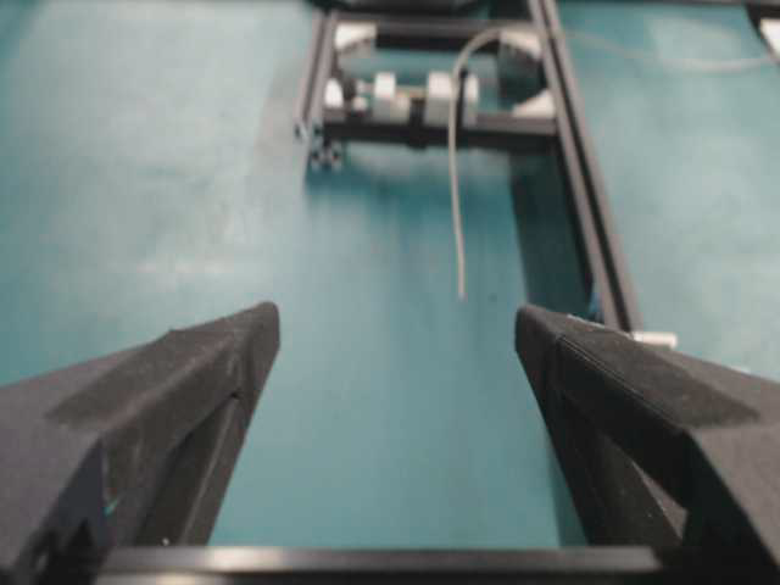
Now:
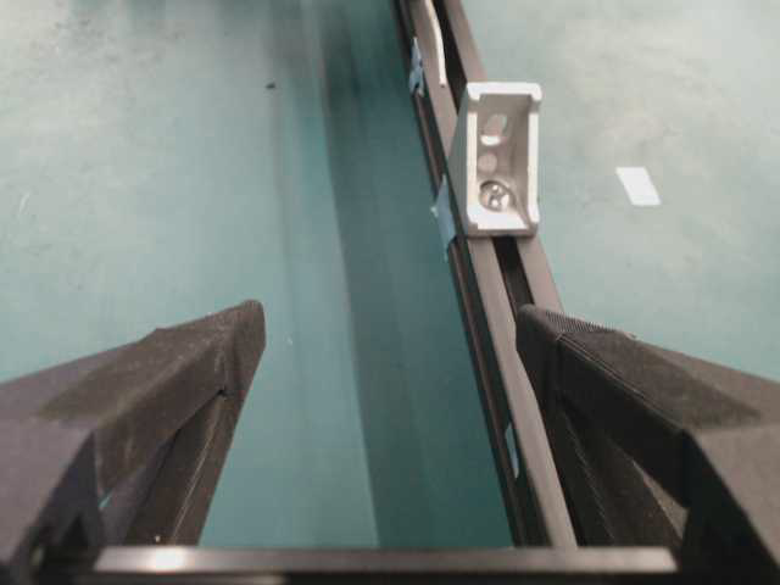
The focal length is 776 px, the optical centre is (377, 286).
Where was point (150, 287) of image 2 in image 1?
[427, 431]
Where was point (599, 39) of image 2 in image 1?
[720, 271]
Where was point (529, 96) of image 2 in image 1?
[668, 345]
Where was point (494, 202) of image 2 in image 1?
hidden
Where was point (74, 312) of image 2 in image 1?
[384, 444]
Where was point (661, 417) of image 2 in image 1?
on the gripper
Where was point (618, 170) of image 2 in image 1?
hidden
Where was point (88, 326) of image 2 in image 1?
[393, 453]
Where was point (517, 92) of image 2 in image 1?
[660, 342]
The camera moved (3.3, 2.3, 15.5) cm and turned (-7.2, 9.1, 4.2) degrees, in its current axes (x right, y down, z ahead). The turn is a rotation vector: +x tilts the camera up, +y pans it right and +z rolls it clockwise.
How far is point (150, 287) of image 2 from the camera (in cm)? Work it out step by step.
In image 1: (427, 431)
Lens distortion: small
Corrected for the turn = (427, 431) rotated by (7.2, -9.1, -4.2) degrees = (310, 332)
Parallax in x = 310 − 150 = 160 px
Pixels from centre = 310 − 377 = -67 px
Depth = (focal length × move right − pixels from centre × move ahead) / parallax = (776 × 3.3 − (-67) × 15.5) / 160 = (2560.8 − (-1038.5)) / 160 = 3599.3 / 160 = 22.5 cm
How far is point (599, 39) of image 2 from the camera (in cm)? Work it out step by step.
In image 1: (720, 271)
Lens distortion: small
Corrected for the turn = (720, 271) rotated by (7.2, -9.1, -4.2) degrees = (579, 156)
Parallax in y = 156 − 39 = 117 px
Pixels from centre = 156 − 286 = -130 px
Depth = (focal length × move down − pixels from centre × move ahead) / parallax = (776 × 2.3 − (-130) × 15.5) / 117 = (1784.8 − (-2015)) / 117 = 3799.8 / 117 = 32.5 cm
